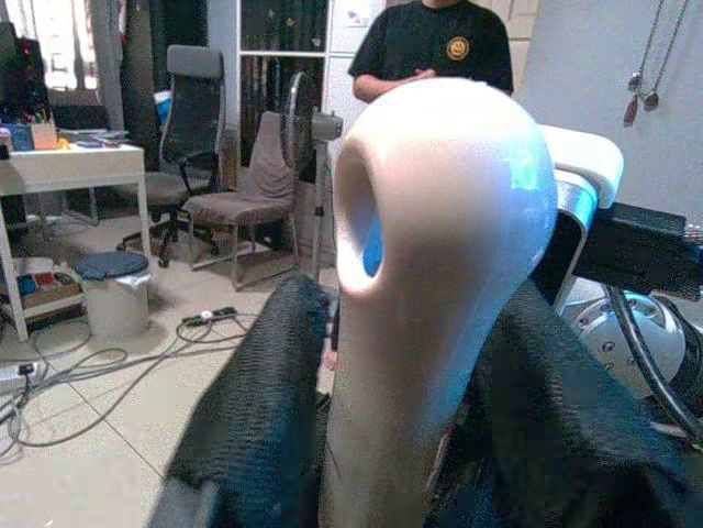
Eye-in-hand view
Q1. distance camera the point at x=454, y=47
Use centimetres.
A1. about 119.7 cm

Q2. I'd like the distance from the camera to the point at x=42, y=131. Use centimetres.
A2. about 141.6 cm

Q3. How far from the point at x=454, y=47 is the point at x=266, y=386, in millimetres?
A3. about 1307 mm

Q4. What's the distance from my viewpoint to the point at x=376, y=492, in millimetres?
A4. about 92 mm

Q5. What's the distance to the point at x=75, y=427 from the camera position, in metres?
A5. about 1.184 m

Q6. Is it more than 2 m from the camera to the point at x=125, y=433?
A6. no

